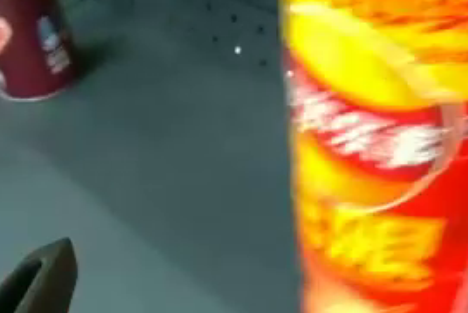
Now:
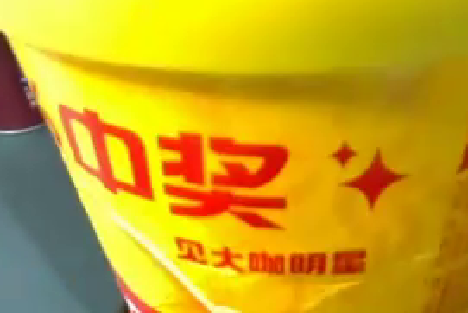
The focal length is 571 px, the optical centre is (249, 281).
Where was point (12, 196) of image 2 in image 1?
[60, 160]
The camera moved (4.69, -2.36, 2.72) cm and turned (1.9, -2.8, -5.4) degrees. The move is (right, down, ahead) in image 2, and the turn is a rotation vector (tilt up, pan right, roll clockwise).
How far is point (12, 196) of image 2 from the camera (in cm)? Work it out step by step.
Match in image 1: (60, 160)
Lens distortion: small
Corrected for the turn = (60, 160) rotated by (-1.9, 2.8, 5.4) degrees = (103, 166)
Shift in x = 103 - 12 = 91 px
Pixels from centre = 103 - 249 = -146 px
Depth = (focal length * move right - pixels from centre * move ahead) / shift = (571 * 4.69 - (-146) * 2.72) / 91 = (2677.99 - (-397.12)) / 91 = 3075.11 / 91 = 33.8 cm
